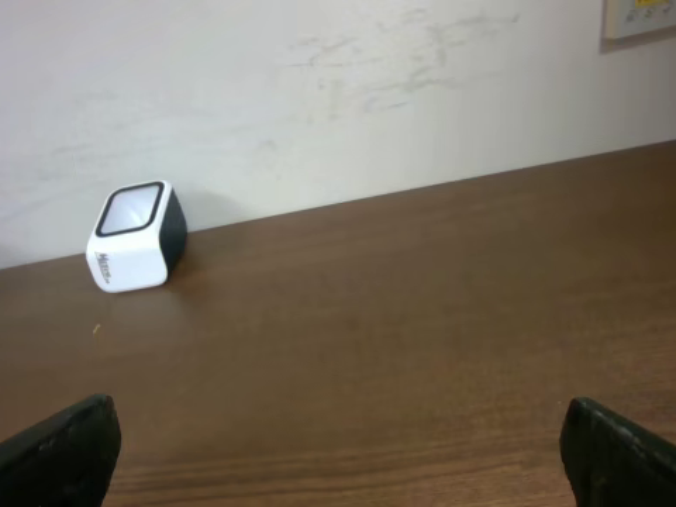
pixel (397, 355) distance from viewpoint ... 35 centimeters
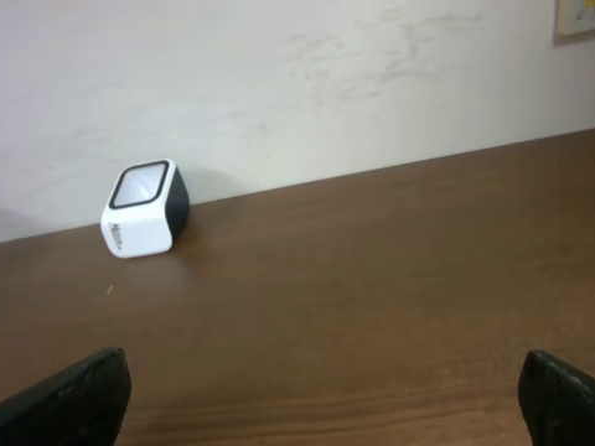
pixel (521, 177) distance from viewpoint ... 50 centimeters
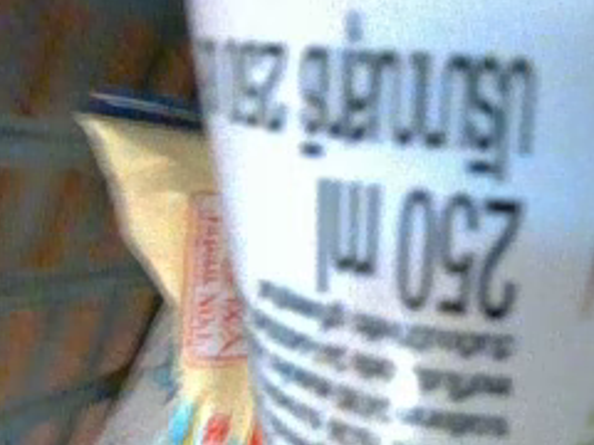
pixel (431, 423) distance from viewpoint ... 6 centimeters
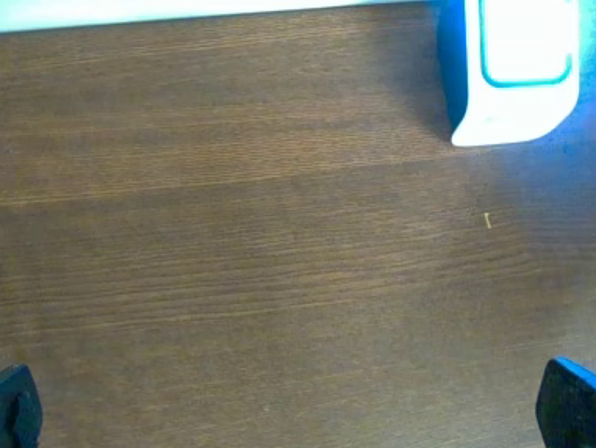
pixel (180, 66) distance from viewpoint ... 42 centimeters
